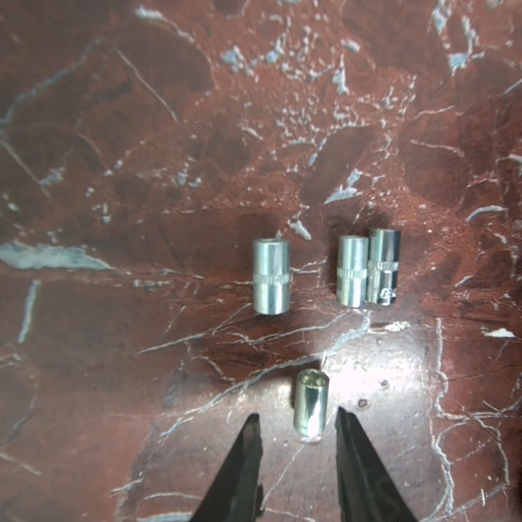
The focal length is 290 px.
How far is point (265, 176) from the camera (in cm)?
10.4
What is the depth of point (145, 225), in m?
0.101
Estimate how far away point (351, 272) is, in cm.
10.5
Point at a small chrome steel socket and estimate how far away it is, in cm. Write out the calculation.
Location: (270, 278)
Endpoints: (271, 239), (271, 314)
Span in the image = 314 − 239 = 75 px
True span ≈ 2.4 cm
Depth = focal length × true span ÷ span in the image = 290 × 2.4 ÷ 75 = 9.3 cm
